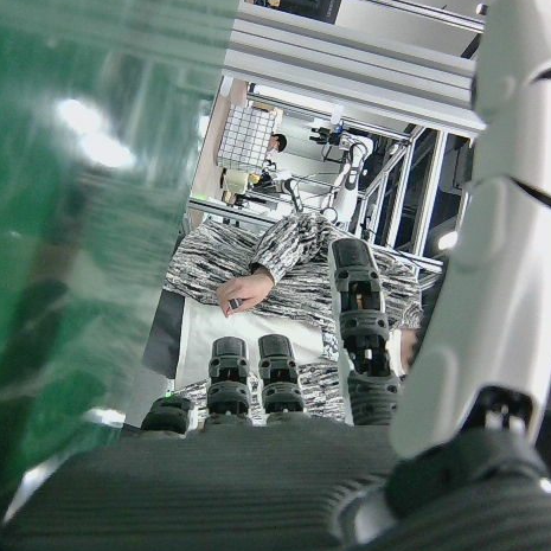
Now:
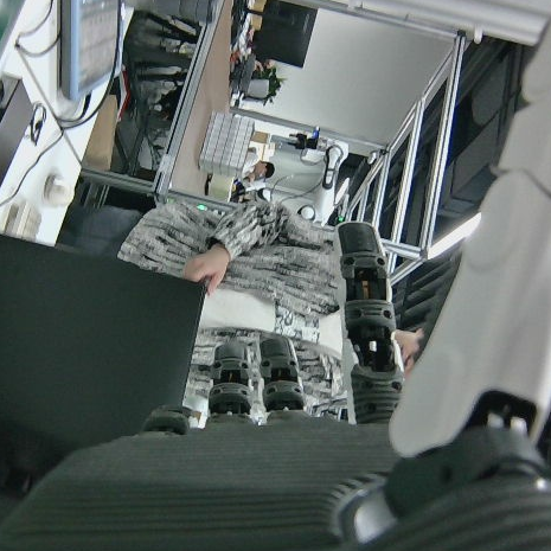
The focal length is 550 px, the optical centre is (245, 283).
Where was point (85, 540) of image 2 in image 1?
on the gripper
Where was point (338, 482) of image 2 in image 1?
on the gripper
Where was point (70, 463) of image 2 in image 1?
on the gripper
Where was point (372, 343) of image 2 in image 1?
moved
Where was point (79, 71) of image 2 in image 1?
hidden
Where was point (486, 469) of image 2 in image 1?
on the gripper
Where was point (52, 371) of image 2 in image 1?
out of view
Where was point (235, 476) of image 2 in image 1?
on the gripper
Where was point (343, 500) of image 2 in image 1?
on the gripper
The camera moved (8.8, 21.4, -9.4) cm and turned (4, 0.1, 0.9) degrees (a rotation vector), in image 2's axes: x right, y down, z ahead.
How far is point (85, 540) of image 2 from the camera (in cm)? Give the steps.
Same point in image 1: it moves with the camera, so can't triangulate
Depth by eye ≈ 7.2 cm
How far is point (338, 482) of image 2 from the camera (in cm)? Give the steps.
Same point in image 1: it moves with the camera, so can't triangulate
Depth by eye ≈ 8.1 cm
